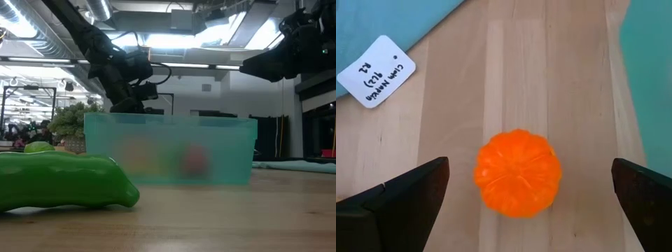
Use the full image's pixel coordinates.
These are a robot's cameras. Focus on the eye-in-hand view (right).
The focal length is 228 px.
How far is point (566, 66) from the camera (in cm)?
17.0
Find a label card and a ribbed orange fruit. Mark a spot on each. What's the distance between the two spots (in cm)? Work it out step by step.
Label card: pixel (376, 71), depth: about 17.1 cm
Ribbed orange fruit: pixel (517, 172), depth: about 11.8 cm
Difference in the image plane: about 12.4 cm
Depth difference = 17.1 - 11.8 = 5.3 cm
Straight-line distance = sqrt(difference in the image plane^2 + depth difference^2) = sqrt(12.4^2 + 5.3^2) = 13.5 cm
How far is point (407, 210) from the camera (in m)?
0.072
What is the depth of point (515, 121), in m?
0.161
